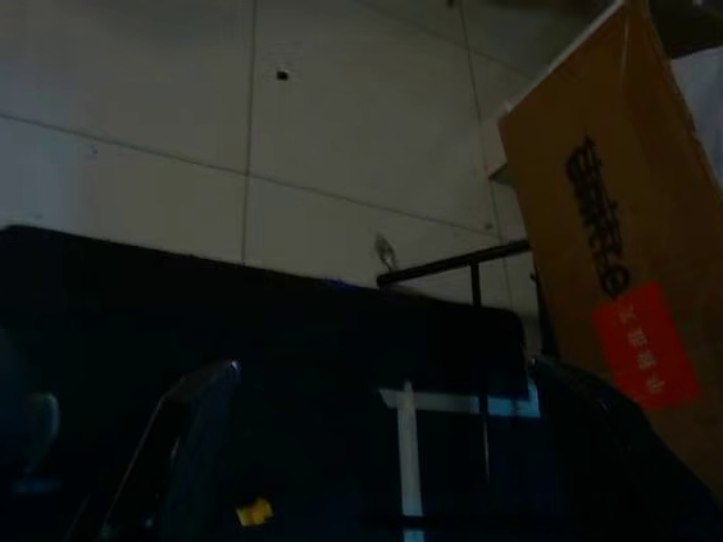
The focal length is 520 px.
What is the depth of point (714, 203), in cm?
37.9
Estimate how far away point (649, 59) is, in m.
0.42
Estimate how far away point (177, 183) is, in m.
0.86
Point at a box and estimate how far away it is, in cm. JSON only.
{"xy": [641, 255], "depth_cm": 43.0}
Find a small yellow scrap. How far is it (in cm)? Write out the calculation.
Position in the image: (257, 513)
Edges: (240, 521), (270, 506)
Apparent size = √((270 − 240)² + (521 − 506)²) = 34 px
Actual size ≈ 4.4 cm
Distance = focal length × actual size / apparent size = 520 × 4.4 / 34 = 67.3 cm
